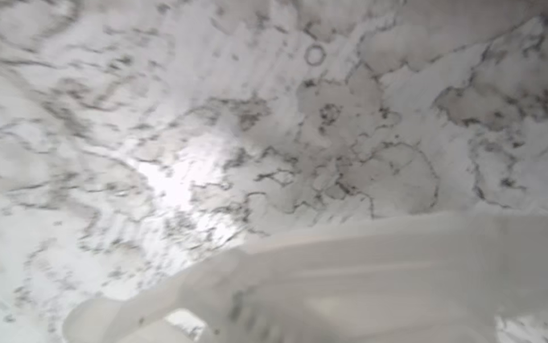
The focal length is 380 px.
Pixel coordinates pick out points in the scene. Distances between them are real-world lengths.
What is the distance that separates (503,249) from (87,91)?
5.31 inches

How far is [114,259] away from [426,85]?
11.8 cm

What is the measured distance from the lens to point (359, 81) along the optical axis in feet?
0.354

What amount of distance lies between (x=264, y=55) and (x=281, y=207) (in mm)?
44

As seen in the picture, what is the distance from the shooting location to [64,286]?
14.6 centimetres

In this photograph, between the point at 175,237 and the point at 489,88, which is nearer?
the point at 489,88

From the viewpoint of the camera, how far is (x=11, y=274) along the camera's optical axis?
148mm

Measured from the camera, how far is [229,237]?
0.129 meters

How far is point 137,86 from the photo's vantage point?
0.115 m

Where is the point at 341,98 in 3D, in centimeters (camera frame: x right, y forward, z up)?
(1.8, 11.0, 1.9)

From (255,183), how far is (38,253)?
3.69 inches

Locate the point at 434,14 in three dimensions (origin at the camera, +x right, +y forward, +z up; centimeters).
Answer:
(3.9, 10.1, 3.6)

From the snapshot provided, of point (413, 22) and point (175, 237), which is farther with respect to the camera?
point (175, 237)

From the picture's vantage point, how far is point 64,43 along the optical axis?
0.372 feet

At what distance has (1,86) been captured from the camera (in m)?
0.121

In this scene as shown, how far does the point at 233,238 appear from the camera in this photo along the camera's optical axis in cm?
12.9
